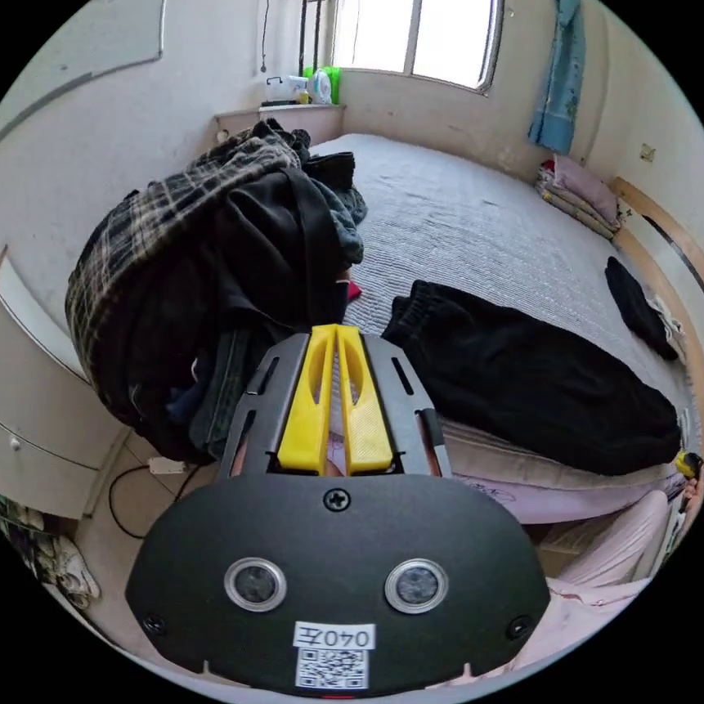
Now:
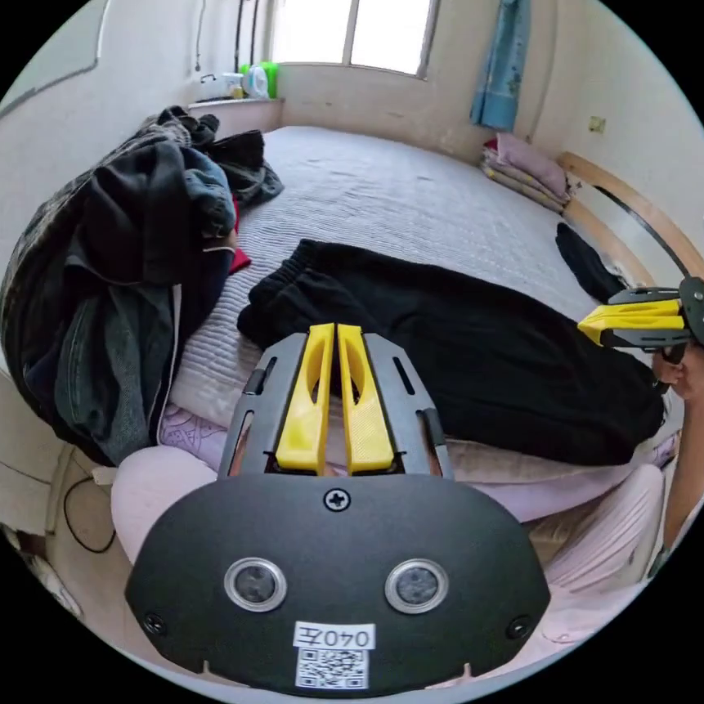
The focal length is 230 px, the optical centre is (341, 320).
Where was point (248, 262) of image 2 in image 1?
[358, 294]
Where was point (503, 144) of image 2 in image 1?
[559, 167]
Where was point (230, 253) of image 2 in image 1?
[347, 285]
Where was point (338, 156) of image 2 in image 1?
[407, 174]
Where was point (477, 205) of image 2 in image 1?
[538, 235]
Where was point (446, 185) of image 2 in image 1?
[508, 210]
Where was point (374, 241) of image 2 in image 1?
[459, 277]
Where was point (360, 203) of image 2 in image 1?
[440, 232]
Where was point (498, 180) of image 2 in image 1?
[553, 202]
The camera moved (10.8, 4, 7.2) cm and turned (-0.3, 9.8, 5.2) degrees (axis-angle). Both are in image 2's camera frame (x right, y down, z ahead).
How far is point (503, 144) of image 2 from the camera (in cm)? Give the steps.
Match in image 1: (559, 167)
Lens distortion: too large to triangulate
Estimated depth ≈ 126.0 cm
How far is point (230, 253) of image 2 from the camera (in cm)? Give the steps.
Match in image 1: (347, 285)
Lens distortion: too large to triangulate
Estimated depth ≈ 31.3 cm
